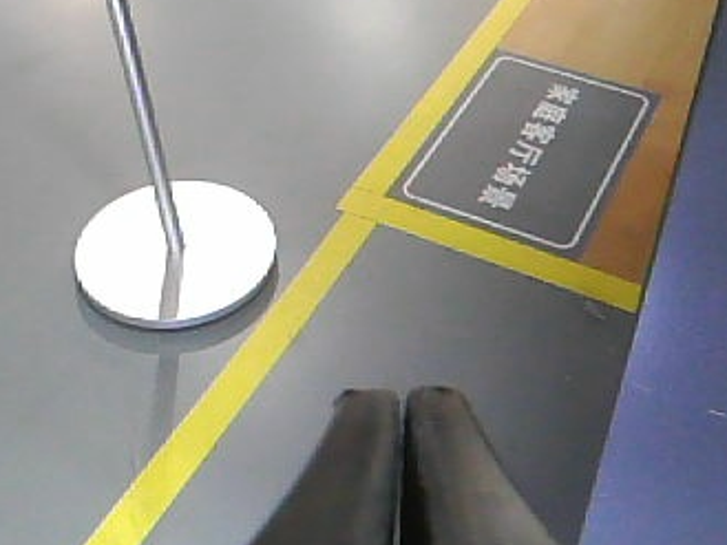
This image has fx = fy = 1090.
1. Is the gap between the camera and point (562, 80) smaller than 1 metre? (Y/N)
N
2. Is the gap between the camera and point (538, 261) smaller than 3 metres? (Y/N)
Y
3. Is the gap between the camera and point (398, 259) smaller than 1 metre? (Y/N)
N
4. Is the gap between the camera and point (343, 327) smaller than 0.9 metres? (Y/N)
N
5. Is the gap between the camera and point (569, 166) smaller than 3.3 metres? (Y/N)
Y
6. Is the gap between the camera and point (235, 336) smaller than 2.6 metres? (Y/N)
Y
